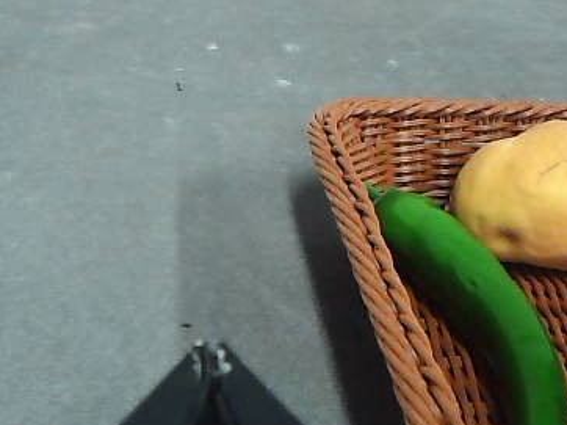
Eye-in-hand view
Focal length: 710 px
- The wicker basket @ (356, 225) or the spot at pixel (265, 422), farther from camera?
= wicker basket @ (356, 225)
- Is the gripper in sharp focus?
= No, the dark gripper at the bottom edge looks blurry.
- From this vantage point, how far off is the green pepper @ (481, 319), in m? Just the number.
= 0.276
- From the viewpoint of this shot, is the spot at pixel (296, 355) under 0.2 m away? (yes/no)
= no
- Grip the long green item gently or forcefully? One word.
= Gently
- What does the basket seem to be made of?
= It seems to be made of woven brown wicker or a wicker-like plastic.
